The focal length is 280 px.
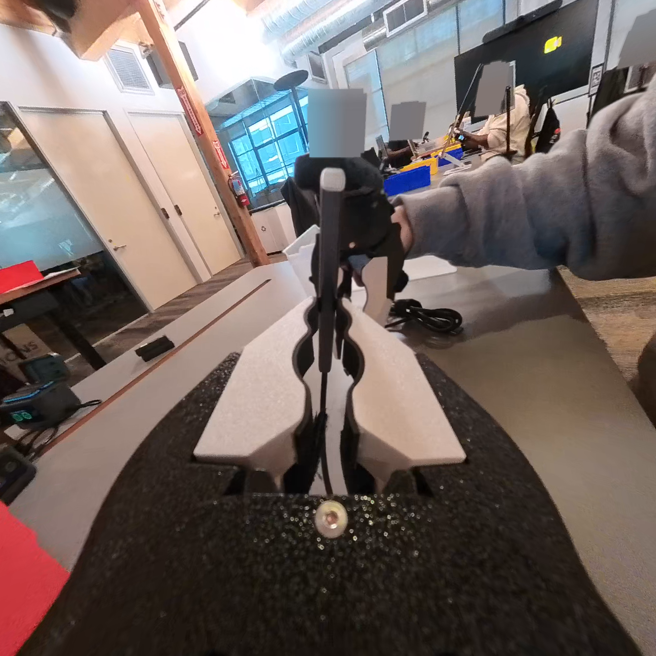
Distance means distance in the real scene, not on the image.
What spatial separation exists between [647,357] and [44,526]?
1.730 feet

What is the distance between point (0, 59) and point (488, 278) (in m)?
4.85

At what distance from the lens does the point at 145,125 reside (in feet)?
12.79

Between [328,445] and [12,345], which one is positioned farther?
[12,345]

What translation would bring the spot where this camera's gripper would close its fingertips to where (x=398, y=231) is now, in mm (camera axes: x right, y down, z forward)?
(66, -74, 106)

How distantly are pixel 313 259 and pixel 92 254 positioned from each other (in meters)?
4.25

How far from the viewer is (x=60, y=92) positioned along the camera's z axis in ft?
10.12

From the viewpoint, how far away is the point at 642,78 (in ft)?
8.86

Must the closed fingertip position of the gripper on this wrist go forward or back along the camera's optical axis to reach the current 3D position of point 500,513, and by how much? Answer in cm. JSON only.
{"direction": "back", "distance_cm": 9.8}

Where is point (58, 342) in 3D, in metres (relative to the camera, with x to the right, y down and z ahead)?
(-3.034, 0.160, 3.103)

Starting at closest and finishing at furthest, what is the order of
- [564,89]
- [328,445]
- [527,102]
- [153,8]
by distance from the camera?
[328,445], [527,102], [153,8], [564,89]

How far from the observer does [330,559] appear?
1.76 inches

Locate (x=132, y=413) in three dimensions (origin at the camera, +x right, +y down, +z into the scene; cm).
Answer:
(-26.1, 11.4, 36.6)

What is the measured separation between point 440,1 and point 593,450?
7.12 metres

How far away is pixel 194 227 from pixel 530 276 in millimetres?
5094

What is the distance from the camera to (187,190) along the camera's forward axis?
14.612ft

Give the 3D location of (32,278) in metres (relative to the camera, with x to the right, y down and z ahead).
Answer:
(-1.543, -0.258, 1.440)

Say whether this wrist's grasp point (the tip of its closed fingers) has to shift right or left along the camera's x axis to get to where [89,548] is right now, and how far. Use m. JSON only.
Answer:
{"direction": "left", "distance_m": 0.043}

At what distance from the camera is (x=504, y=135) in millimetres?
2372

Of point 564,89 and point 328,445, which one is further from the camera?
point 564,89

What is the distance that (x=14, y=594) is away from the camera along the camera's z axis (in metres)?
0.12

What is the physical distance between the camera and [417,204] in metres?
0.29

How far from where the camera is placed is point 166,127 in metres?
4.16

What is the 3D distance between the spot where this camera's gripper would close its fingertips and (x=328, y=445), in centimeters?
13.9

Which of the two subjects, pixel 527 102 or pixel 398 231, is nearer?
pixel 398 231

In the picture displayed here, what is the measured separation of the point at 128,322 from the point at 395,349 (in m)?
4.44

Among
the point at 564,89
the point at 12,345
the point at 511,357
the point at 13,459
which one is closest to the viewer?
the point at 511,357
